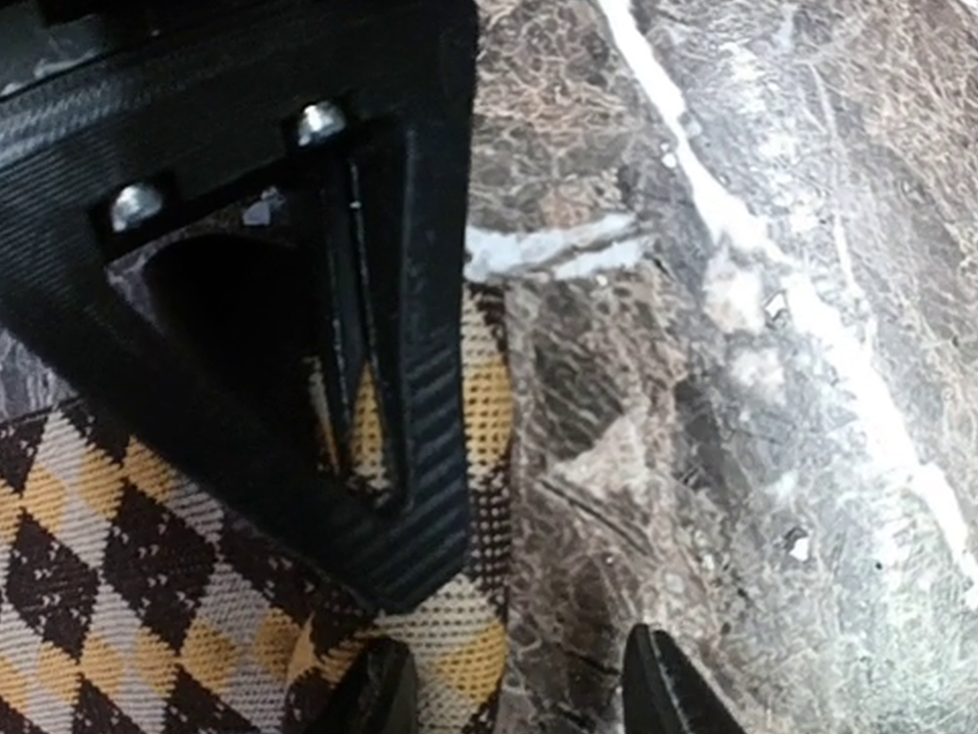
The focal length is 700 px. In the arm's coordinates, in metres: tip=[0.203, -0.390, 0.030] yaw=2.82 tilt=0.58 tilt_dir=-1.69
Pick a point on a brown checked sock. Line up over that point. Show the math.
Brown checked sock: pixel (70, 598)
Going straight down, the gripper lands at: (533, 628)
Error right in the picture ≈ -0.095 m
Error up in the picture ≈ -0.003 m
Picture right, in the arm's axes = (cos(yaw), sin(yaw)) = (cos(2.82), sin(2.82)) = (-0.949, 0.316)
Picture up, in the arm's axes = (-sin(yaw), cos(yaw)) = (-0.316, -0.949)
Move = error right × picture right + error up × picture up = -0.095 × (-0.949, 0.316) + (-0.003) × (-0.316, -0.949) = (0.091, -0.027) m
Target = tip + move = (0.203, -0.390) + (0.091, -0.027) = (0.294, -0.417) m
Length of the move = √(0.091² + (-0.027)²) = 0.095 m
Lined up before the move (within 0.02 m)? 0.095 ≥ 0.02, so no
